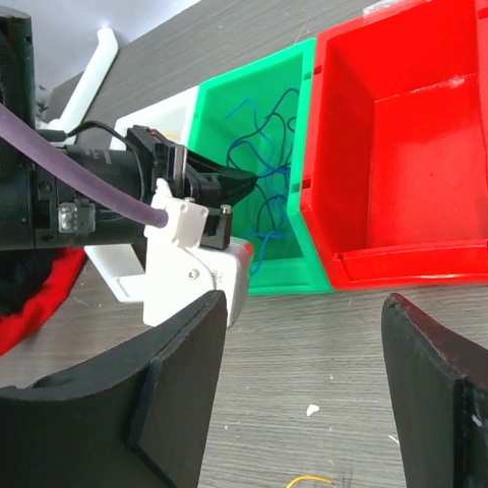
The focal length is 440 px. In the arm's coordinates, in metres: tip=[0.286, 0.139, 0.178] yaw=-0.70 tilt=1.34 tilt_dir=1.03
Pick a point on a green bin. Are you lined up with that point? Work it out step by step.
Green bin: pixel (247, 90)
Going straight down, the gripper lands at: (449, 367)
Gap right in the image ≈ -0.111 m
Gap up in the image ≈ 0.219 m
Image right, in the arm's axes = (cos(yaw), sin(yaw)) = (cos(-0.70), sin(-0.70)) = (0.765, -0.644)
Image up, in the arm's axes = (-sin(yaw), cos(yaw)) = (0.644, 0.765)
Move = gap right × image right + gap up × image up = -0.111 × (0.765, -0.644) + 0.219 × (0.644, 0.765) = (0.056, 0.239) m
Goal = tip + move = (0.286, 0.139) + (0.056, 0.239) = (0.342, 0.378) m
Length of the move = √(0.056² + 0.239²) = 0.245 m
Lined up (within 0.02 m)? 0.245 ≥ 0.02, so no
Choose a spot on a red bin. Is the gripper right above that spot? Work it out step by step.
Red bin: pixel (412, 195)
Going straight down, the gripper lands at: (449, 367)
Gap right in the image ≈ -0.009 m
Gap up in the image ≈ 0.124 m
Image right, in the arm's axes = (cos(yaw), sin(yaw)) = (cos(-0.70), sin(-0.70)) = (0.765, -0.644)
Image up, in the arm's axes = (-sin(yaw), cos(yaw)) = (0.644, 0.765)
Move = gap right × image right + gap up × image up = -0.009 × (0.765, -0.644) + 0.124 × (0.644, 0.765) = (0.073, 0.101) m
Goal = tip + move = (0.286, 0.139) + (0.073, 0.101) = (0.359, 0.240) m
Length of the move = √(0.073² + 0.101²) = 0.125 m
Lined up (within 0.02 m)? 0.125 ≥ 0.02, so no
